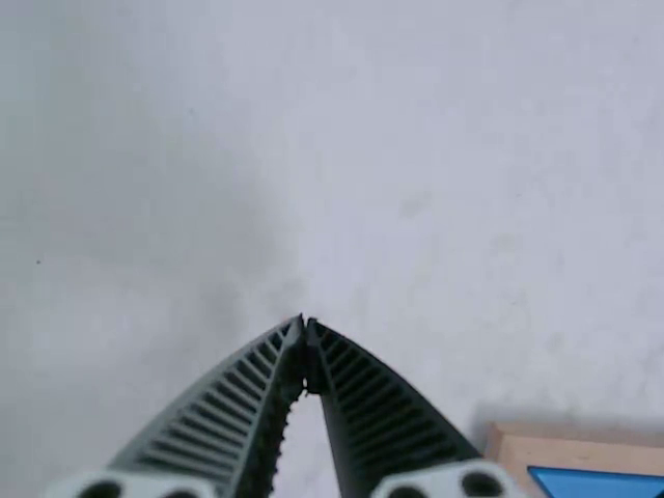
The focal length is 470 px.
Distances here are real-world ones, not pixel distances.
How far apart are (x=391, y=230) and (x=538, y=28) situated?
0.240 ft

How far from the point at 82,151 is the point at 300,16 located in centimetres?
7.4

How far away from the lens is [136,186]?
13.8 centimetres

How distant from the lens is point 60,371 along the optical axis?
142 mm

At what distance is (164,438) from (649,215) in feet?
0.485

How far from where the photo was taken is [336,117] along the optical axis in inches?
5.44

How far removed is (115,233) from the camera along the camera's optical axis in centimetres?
13.9

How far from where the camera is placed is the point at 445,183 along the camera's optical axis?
141 millimetres

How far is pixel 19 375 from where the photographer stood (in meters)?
0.142

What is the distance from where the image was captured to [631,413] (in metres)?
0.149

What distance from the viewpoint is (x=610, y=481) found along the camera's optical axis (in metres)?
0.142

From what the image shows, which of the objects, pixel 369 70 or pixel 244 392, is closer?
pixel 244 392

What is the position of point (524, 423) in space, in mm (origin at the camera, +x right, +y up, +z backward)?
(61, -54, -148)

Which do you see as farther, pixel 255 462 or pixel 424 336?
pixel 424 336

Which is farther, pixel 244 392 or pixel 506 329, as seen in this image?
pixel 506 329

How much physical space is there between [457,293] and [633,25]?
95mm

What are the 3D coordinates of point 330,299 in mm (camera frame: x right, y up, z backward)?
(-1, -15, -143)

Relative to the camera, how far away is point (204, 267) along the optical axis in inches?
5.54

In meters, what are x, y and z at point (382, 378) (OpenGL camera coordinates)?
(0.011, -0.027, -0.100)

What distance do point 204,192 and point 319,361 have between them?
2.45 inches

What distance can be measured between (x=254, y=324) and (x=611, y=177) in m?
0.117
